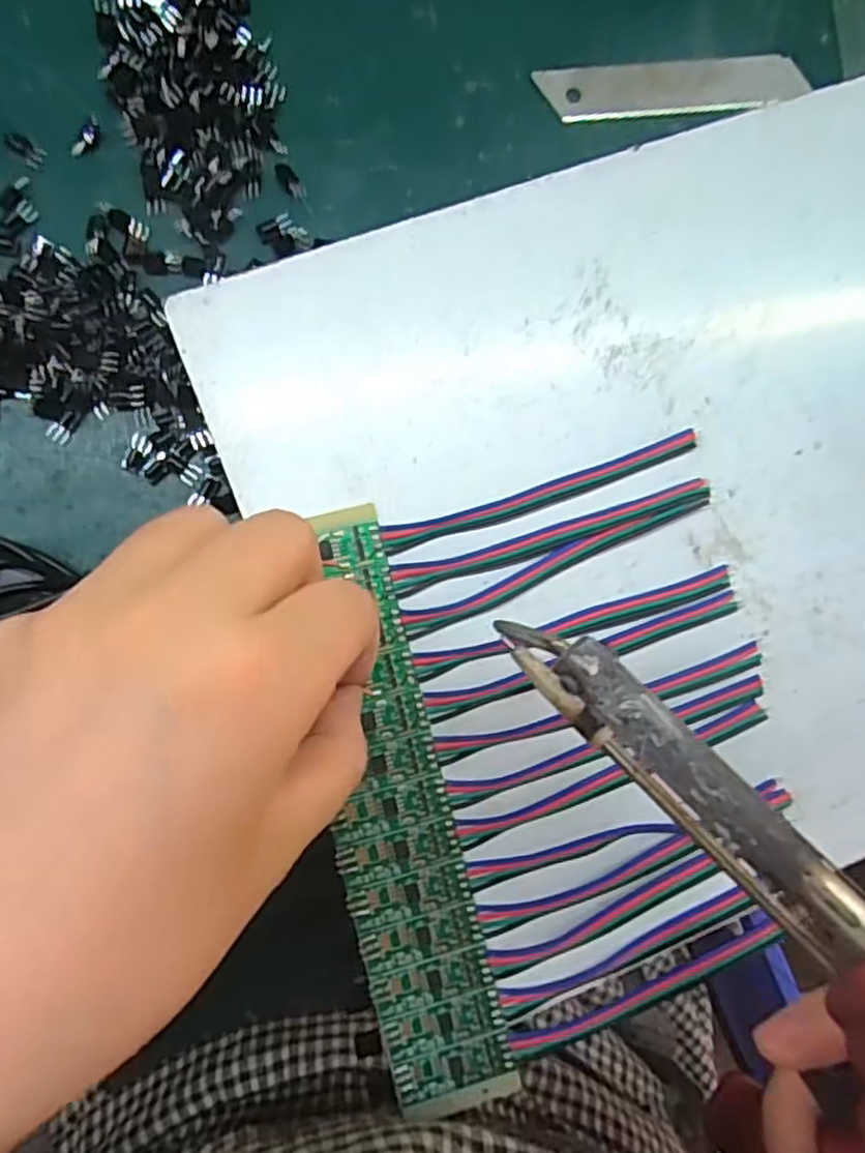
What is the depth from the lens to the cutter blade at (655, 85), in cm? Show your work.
Opposite edges: (544, 98), (805, 78)
Physical size across the line of sight ≈ 9.0 cm
Size in the image = sqrt((805 - 544)^2 + (98 - 78)^2) = 262 px
Focal length ≈ 750 px
Depth = focal length * physical size / size in the image = 750 * 9.0 / 262 = 25.8 cm
